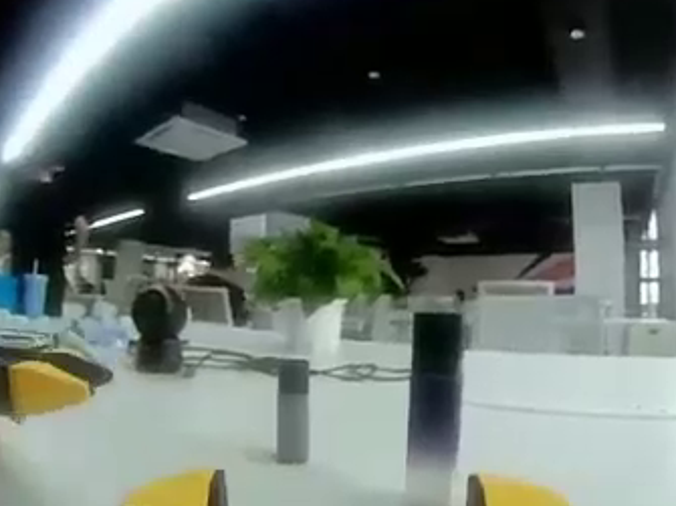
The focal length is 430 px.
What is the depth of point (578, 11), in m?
2.087
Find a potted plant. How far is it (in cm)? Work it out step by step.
Position in the image: (313, 269)
Edge pixels: (275, 308), (372, 246)
Span in pixels = √((372 − 275)² + (308 − 246)²) = 115 px
Physical span ≈ 26.5 cm
Depth = focal length × physical span / span in pixels = 430 × 26.5 / 115 = 99.1 cm
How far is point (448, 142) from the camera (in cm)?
370.6
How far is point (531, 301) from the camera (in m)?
1.313
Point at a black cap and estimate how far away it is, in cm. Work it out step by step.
Position in the image: (438, 329)
Edge pixels: (437, 313), (437, 371)
Span in pixels = 371 − 313 = 58 px
Physical span ≈ 3.2 cm
Depth = focal length × physical span / span in pixels = 430 × 3.2 / 58 = 23.7 cm
